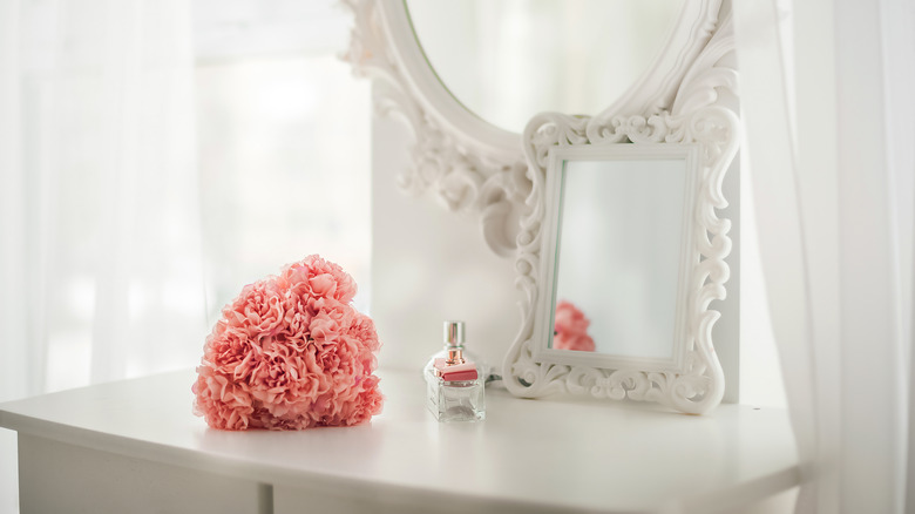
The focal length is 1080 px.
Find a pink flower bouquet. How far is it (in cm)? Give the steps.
Location: (291, 356)
Edges: (195, 410), (366, 316)
Size in the image = √((366 − 195)² + (410 − 316)²) = 195 px
True size ≈ 16.6 cm
Distance = focal length × true size / size in the image = 1080 × 16.6 / 195 = 91.9 cm
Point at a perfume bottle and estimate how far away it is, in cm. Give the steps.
Location: (455, 380)
Edges: (448, 322), (459, 420)
Size in the image = √((459 − 448)² + (420 − 322)²) = 99 px
True size ≈ 8.7 cm
Distance = focal length × true size / size in the image = 1080 × 8.7 / 99 = 94.9 cm
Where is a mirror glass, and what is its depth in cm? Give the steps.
Location: (619, 256)
Edges: (612, 354), (629, 157)
Size in the image = √((629 − 612)² + (354 − 157)²) = 198 px
True size ≈ 18.4 cm
Distance = focal length × true size / size in the image = 1080 × 18.4 / 198 = 100.4 cm
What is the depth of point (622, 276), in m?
1.001
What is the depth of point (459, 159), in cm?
112.7
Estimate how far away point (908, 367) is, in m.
0.830
